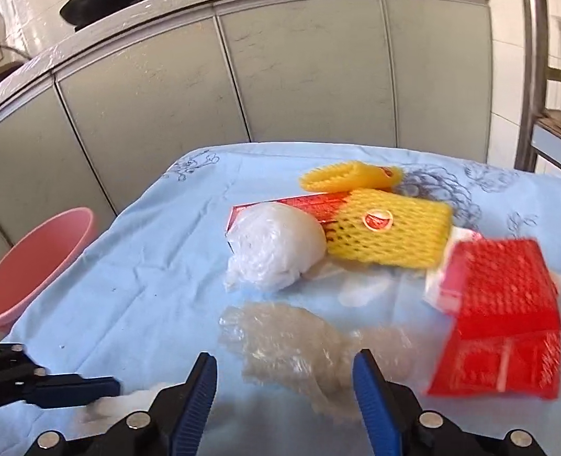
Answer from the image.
Please tell me whether point (409, 230) or point (441, 90) is farther from the camera. Answer: The more distant is point (441, 90).
Please tell me whether point (210, 293) or point (427, 165) is farther from the camera. Answer: The more distant is point (427, 165).
Please tell me whether point (494, 260) or point (280, 47) is farther from the camera. Answer: The more distant is point (280, 47).
Has point (256, 422) got more than 6 cm of space between it and the camera? Answer: yes
Checking: how far is point (409, 230) from point (256, 422)? Answer: Best guess: 14.3 cm.
